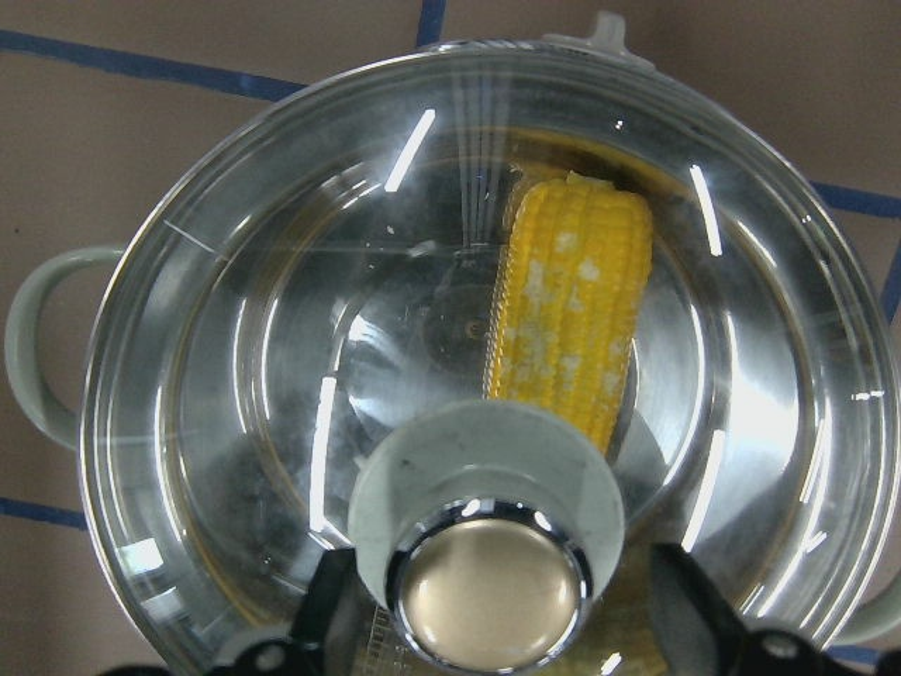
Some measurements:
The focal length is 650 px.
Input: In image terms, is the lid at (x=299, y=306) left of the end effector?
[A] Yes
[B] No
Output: [A] Yes
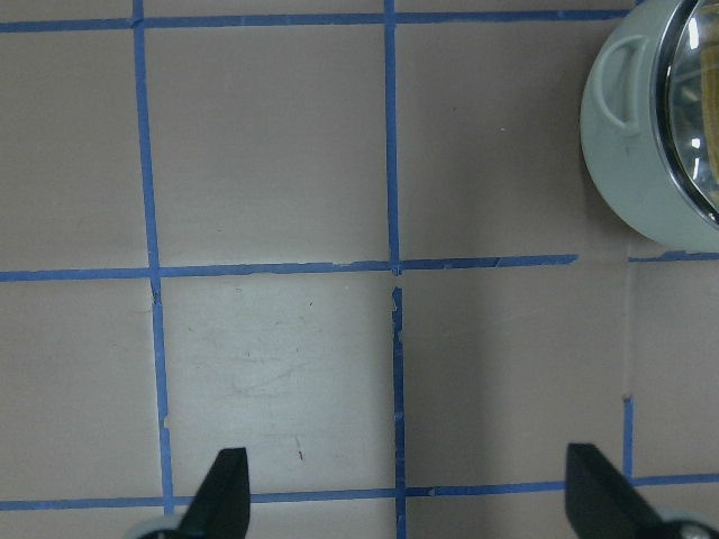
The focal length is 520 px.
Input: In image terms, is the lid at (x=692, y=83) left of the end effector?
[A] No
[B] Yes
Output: [A] No
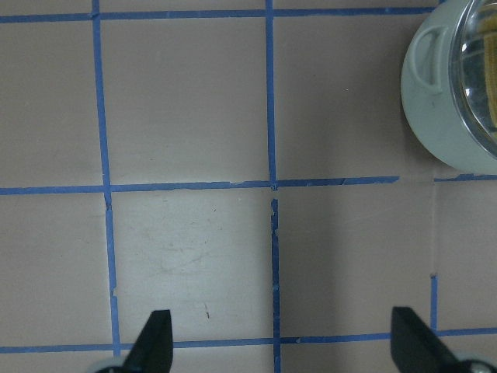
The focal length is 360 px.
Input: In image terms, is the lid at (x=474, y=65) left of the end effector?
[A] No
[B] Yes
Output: [A] No
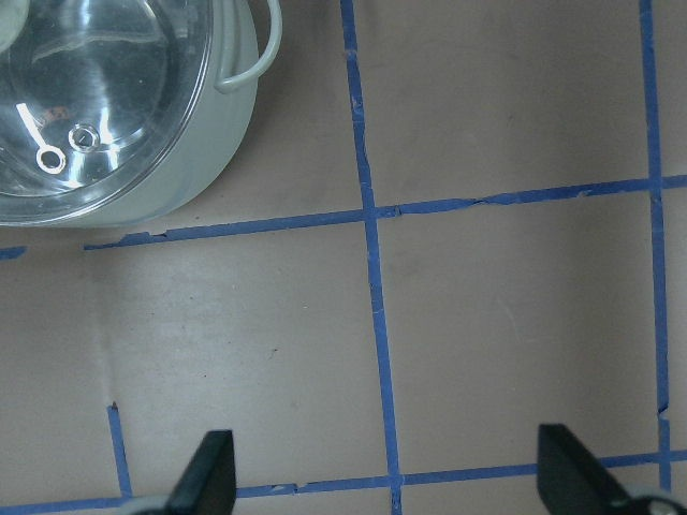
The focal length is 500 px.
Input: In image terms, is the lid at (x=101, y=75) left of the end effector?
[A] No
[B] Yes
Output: [B] Yes
